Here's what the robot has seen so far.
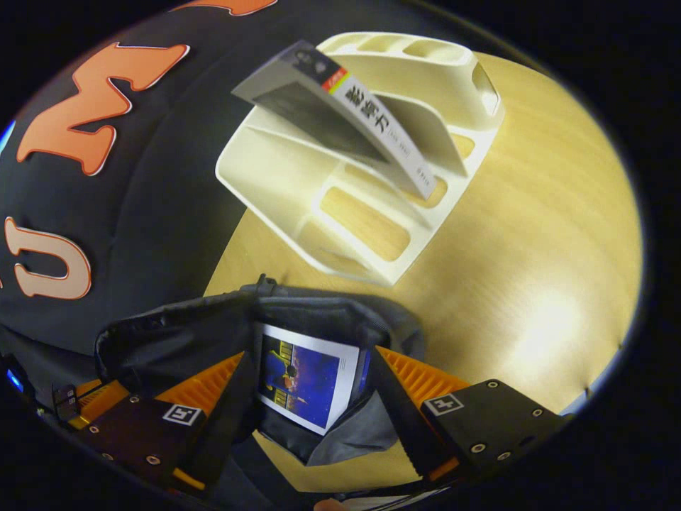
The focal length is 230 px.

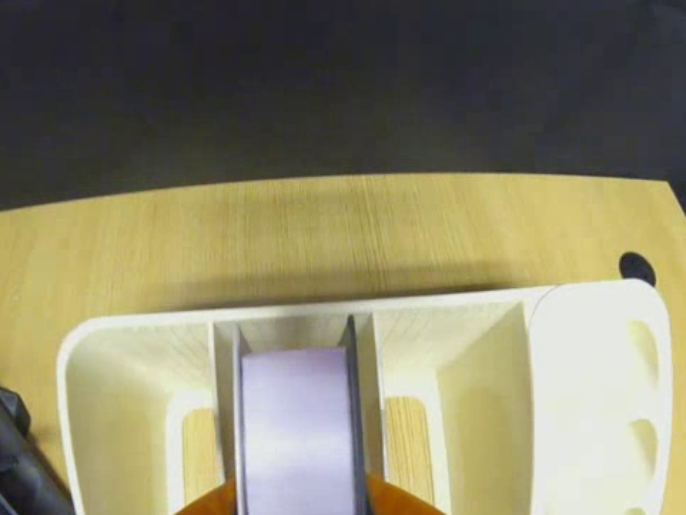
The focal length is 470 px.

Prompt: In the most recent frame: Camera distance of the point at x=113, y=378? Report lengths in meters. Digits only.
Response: 0.253

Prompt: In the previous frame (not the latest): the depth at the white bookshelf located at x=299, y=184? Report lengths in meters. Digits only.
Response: 0.335

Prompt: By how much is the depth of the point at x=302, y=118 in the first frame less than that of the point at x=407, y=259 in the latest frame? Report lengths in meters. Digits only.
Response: 0.261

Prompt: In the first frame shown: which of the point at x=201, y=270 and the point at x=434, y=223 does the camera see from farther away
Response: point at x=201, y=270

